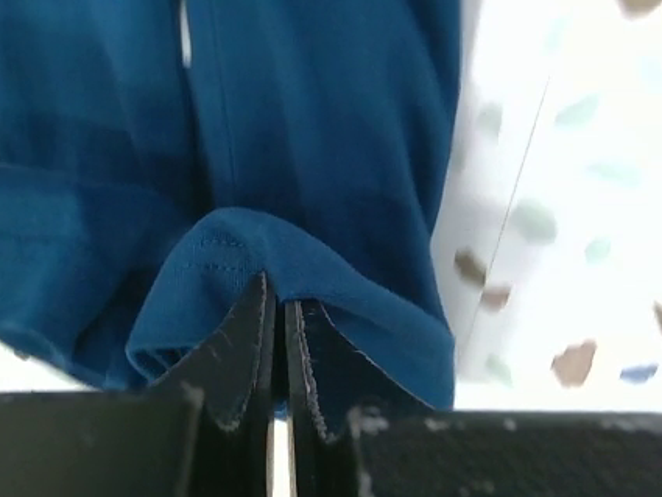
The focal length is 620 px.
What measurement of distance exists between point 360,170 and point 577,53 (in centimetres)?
6.8

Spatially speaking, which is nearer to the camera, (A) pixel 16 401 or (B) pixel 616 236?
(A) pixel 16 401

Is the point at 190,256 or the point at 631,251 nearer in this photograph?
the point at 190,256

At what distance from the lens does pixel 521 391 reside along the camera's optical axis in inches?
8.75

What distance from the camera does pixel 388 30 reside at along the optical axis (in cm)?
17.1

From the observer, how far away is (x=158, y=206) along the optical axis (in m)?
0.18

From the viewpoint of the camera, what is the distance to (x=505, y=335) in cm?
21.5

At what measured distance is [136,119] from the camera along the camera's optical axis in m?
0.21

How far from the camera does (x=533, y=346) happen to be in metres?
0.21

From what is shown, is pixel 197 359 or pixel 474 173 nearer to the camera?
pixel 197 359

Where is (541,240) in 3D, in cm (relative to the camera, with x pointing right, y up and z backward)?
(6.5, 0.3, -19.6)

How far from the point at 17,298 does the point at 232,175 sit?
0.252 feet

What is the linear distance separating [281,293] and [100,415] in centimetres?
9.5

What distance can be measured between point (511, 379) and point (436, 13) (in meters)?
0.13

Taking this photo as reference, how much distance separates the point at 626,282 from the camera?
19.3 cm

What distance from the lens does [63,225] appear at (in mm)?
158

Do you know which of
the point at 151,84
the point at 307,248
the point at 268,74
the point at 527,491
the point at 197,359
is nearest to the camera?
the point at 527,491

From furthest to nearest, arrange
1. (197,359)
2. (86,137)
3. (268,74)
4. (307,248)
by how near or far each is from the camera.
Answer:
(86,137), (268,74), (307,248), (197,359)

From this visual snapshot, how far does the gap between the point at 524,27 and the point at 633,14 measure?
0.03 meters

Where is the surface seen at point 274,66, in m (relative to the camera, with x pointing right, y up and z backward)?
(-0.017, 0.055, -0.183)

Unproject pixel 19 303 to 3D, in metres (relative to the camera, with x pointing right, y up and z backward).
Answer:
(-0.083, -0.015, -0.158)

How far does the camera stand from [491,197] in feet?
0.64

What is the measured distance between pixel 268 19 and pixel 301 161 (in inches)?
1.71
